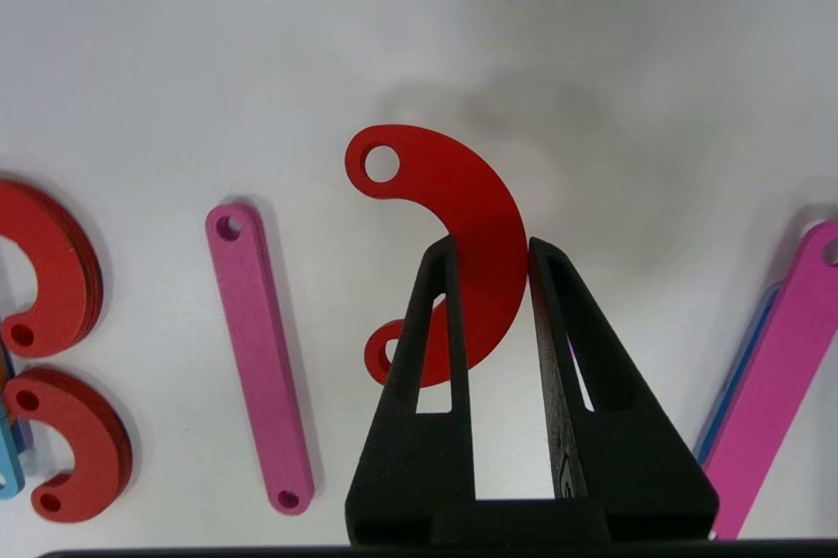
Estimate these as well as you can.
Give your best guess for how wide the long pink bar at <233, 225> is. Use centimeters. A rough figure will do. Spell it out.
two centimetres
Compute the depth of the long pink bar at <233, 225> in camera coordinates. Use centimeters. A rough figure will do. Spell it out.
eighteen centimetres
